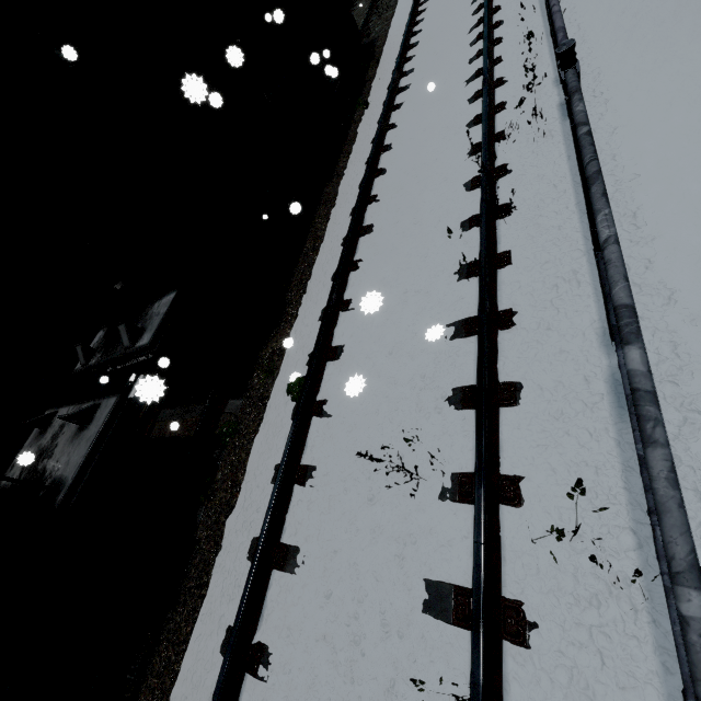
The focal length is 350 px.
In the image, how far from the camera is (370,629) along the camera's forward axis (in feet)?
8.56

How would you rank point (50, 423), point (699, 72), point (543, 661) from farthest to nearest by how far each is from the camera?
1. point (50, 423)
2. point (699, 72)
3. point (543, 661)

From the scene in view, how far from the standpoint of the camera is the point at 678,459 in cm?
213

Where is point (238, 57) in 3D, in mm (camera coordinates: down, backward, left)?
(-2908, -3479, 1114)

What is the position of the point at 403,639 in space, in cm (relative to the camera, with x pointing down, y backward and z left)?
(202, -246, -37)

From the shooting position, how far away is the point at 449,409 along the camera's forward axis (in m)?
3.13

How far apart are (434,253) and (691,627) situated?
4.19 m

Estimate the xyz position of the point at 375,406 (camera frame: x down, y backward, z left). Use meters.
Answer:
(0.59, -3.68, -0.26)

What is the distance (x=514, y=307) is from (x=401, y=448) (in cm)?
168

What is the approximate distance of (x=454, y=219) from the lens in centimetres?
446

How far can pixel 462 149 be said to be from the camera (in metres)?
5.16

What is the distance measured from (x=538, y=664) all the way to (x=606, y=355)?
6.73 ft

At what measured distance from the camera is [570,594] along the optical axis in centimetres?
206

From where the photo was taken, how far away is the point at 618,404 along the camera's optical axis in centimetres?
244

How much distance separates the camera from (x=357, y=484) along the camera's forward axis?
10.8 feet

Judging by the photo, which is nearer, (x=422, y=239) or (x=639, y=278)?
(x=639, y=278)

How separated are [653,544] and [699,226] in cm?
249

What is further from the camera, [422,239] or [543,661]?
[422,239]

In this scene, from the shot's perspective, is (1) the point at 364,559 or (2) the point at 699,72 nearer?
(1) the point at 364,559

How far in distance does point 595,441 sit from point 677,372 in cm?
74

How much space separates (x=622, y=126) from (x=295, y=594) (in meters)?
5.75

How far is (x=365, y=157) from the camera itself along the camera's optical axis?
23.4ft

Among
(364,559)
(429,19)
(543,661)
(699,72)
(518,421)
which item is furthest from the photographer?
(429,19)
